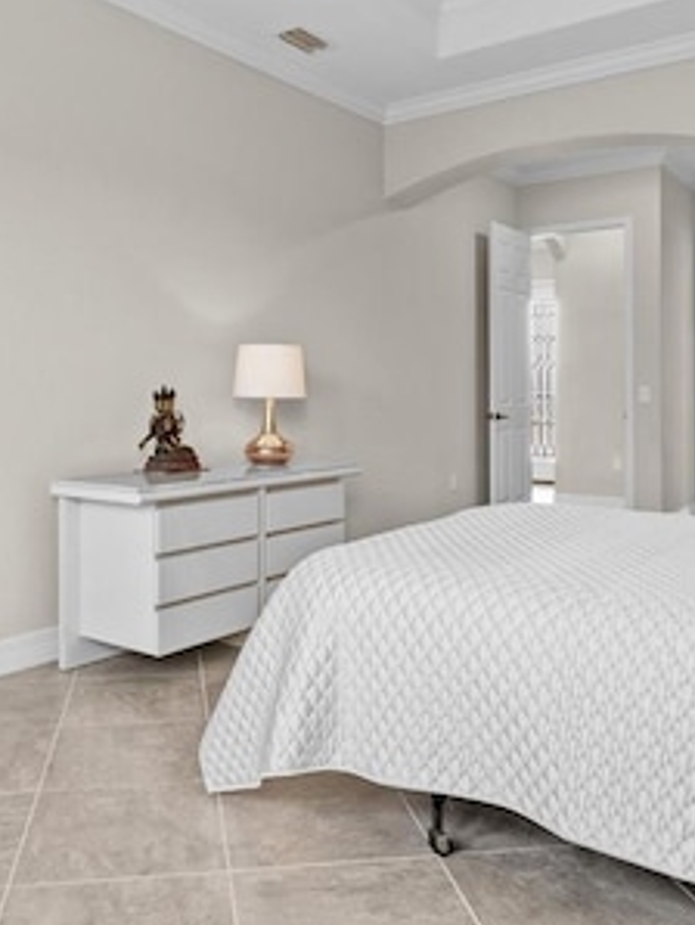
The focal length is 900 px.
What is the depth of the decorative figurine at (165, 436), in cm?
368.0
